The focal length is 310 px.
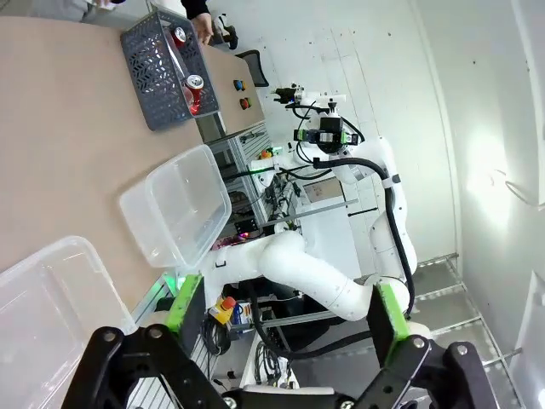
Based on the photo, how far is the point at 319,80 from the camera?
315.1cm

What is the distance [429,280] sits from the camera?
3564 mm

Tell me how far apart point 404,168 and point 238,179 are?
2.266 metres

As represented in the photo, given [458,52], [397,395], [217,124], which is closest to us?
[397,395]

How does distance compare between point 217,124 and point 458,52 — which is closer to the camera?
point 217,124

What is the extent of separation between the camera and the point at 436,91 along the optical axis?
117.40 inches

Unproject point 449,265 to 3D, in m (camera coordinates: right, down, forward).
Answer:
(2.396, 0.764, 3.680)

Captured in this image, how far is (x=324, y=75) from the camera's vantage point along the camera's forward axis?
123.05 inches

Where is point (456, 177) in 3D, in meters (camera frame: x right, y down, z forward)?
(2.182, -0.374, 3.222)

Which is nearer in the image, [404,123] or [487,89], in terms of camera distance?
[487,89]

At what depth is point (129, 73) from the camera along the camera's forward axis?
67.2cm

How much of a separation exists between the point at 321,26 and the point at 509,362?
13.179 ft

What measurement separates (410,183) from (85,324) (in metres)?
3.557

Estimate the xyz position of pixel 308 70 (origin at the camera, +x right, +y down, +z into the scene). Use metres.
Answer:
(0.394, -1.514, 3.132)

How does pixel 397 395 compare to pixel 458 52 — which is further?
pixel 458 52

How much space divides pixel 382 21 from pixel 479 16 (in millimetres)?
1238

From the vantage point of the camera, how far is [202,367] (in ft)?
2.986

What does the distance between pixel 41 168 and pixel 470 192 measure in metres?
3.612

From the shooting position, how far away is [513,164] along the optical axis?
2035 mm

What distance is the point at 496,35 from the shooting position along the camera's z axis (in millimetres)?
1694

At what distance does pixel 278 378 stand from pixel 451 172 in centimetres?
317.9

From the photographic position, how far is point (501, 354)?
2.367 meters

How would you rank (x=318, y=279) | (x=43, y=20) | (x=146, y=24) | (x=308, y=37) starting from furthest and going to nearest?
(x=308, y=37) → (x=318, y=279) → (x=146, y=24) → (x=43, y=20)
